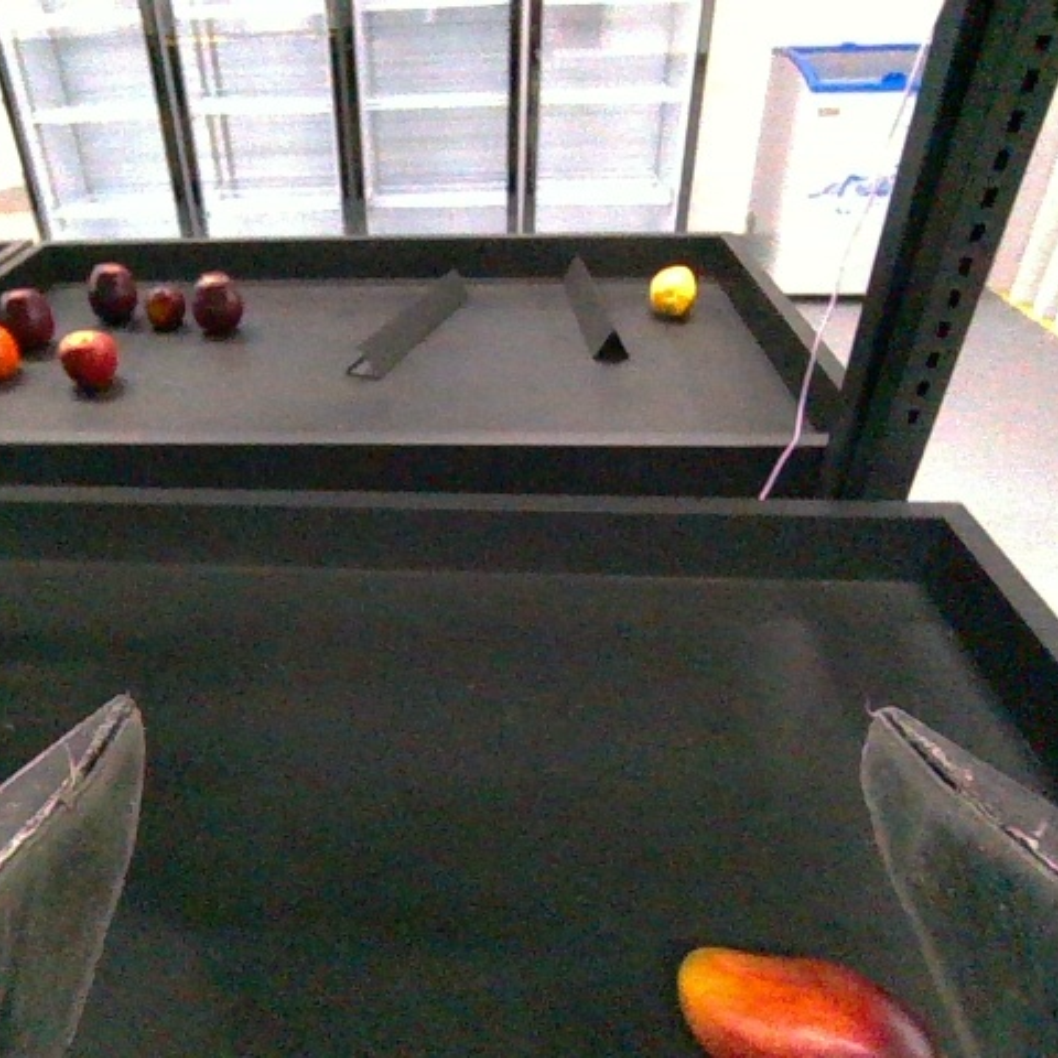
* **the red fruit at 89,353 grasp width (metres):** 0.07
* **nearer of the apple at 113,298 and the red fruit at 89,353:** red fruit
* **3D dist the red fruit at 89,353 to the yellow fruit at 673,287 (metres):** 0.85
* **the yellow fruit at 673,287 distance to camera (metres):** 1.34
